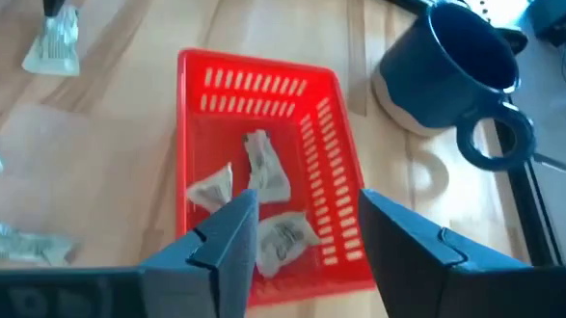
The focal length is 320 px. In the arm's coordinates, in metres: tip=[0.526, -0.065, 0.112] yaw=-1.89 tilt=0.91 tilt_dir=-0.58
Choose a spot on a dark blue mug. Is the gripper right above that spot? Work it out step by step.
Dark blue mug: at (446, 73)
Spot straight below the gripper: (243, 264)
Gap right in the picture ≈ 0.141 m
Gap up in the picture ≈ 0.144 m
Picture right, in the arm's axes = (cos(yaw), sin(yaw)) = (cos(-1.89), sin(-1.89)) = (-0.314, -0.949)
Picture up, in the arm's axes = (-sin(yaw), cos(yaw)) = (0.949, -0.314)
Move = gap right · picture right + gap up · picture up = 0.141 · (-0.314, -0.949) + 0.144 · (0.949, -0.314) = (0.092, -0.179) m
Goal = tip + move = (0.526, -0.065) + (0.092, -0.179) = (0.618, -0.244) m
Length of the move = √(0.092² + (-0.179)²) = 0.201 m
Lined up (within 0.02 m)? 0.201 ≥ 0.02, so no
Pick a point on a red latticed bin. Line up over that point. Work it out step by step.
Red latticed bin: at (245, 94)
Spot straight below the gripper: (243, 264)
Gap right in the picture ≈ -0.014 m
Gap up in the picture ≈ 0.115 m
Picture right, in the arm's axes = (cos(yaw), sin(yaw)) = (cos(-1.89), sin(-1.89)) = (-0.314, -0.949)
Picture up, in the arm's axes = (-sin(yaw), cos(yaw)) = (0.949, -0.314)
Move = gap right · picture right + gap up · picture up = -0.014 · (-0.314, -0.949) + 0.115 · (0.949, -0.314) = (0.114, -0.023) m
Goal = tip + move = (0.526, -0.065) + (0.114, -0.023) = (0.640, -0.088) m
Length of the move = √(0.114² + (-0.023)²) = 0.116 m
Already lined up (within 0.02 m)? 0.116 ≥ 0.02, so no
